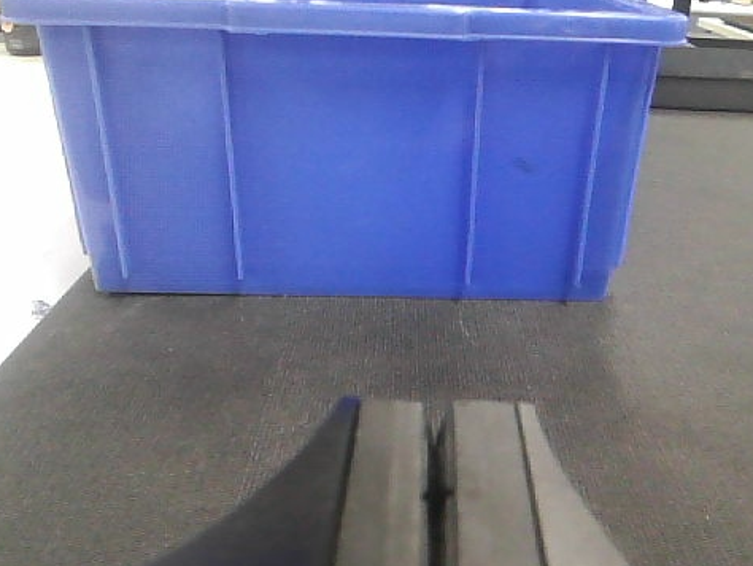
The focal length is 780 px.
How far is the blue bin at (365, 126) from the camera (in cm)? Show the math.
True size ≈ 32.2 cm
Edges: (57, 121), (646, 131)
Size in pixels = √((646 − 57)² + (131 − 121)²) = 589 px
Distance = focal length × true size ÷ size in pixels = 780 × 32.2 ÷ 589 = 42.6 cm
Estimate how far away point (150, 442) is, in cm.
33.7
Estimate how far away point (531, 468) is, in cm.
9.7
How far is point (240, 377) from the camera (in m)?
0.389
